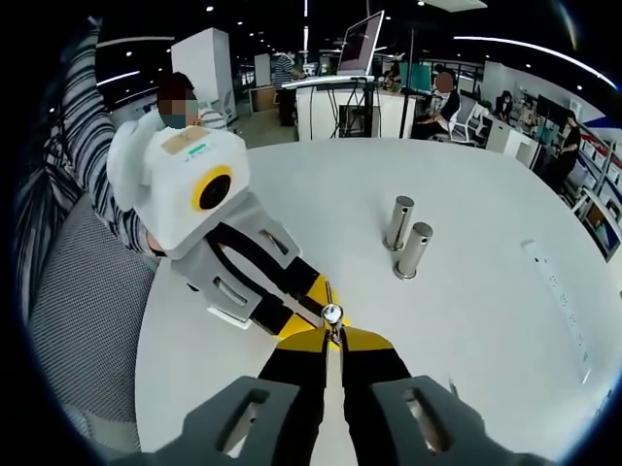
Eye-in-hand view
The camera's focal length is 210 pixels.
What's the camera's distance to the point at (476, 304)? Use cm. approximately 17.5 centimeters
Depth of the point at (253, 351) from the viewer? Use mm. approximately 156 millimeters
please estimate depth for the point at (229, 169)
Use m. approximately 0.094 meters
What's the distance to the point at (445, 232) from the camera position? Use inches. approximately 10.0 inches
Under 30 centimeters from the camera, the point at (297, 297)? yes
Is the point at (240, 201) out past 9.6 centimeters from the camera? yes
